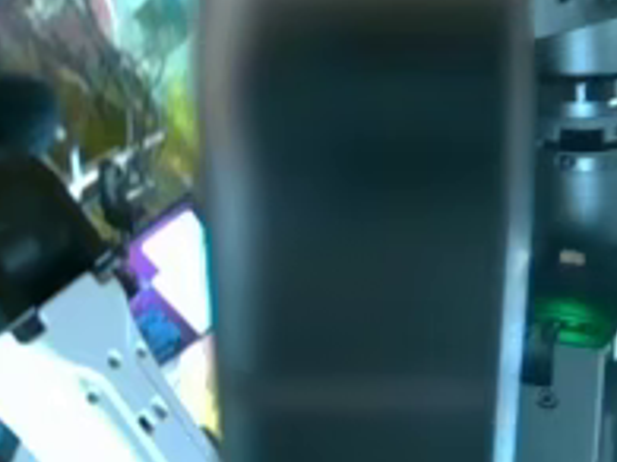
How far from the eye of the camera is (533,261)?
291mm

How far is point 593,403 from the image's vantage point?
0.28m

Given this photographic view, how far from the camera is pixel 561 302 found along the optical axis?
0.948 ft

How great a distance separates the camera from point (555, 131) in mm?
258

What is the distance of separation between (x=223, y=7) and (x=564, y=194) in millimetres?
238

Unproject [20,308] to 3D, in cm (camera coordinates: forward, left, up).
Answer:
(41.1, 11.1, -3.0)

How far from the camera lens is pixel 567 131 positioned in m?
0.26

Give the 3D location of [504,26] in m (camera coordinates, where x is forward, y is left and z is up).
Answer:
(0.043, -0.008, 0.009)

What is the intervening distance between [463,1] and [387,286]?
0.01 metres

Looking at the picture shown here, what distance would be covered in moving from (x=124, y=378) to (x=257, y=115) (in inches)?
15.88

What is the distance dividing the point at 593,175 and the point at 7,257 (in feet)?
0.80

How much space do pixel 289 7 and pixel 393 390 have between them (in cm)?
1.9

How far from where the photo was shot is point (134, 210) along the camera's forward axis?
9.072ft

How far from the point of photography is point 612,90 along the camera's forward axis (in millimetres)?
246

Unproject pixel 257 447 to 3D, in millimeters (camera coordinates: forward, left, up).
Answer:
(53, 2, -11)

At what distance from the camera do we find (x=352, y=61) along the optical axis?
0.04 m

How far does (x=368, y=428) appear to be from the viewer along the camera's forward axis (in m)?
0.05
